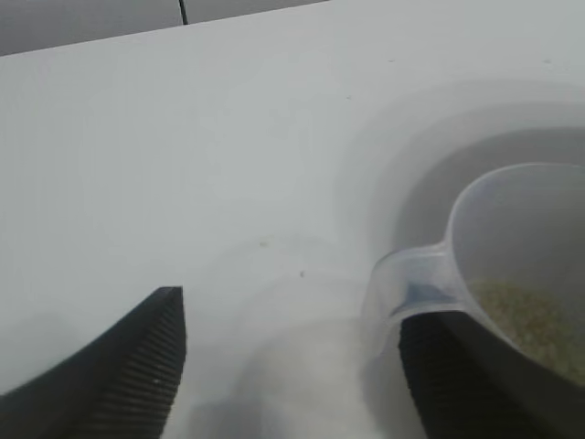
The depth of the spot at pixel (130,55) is 0.339 metres.
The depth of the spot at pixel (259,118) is 0.290 metres.
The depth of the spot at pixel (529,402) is 0.069 metres.
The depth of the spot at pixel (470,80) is 0.311 metres.
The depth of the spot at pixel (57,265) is 0.222 metres.
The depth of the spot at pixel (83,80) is 0.322 metres.
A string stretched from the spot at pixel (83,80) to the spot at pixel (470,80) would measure 0.258 metres.
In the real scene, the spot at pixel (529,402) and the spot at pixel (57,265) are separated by 0.211 metres, point to point.
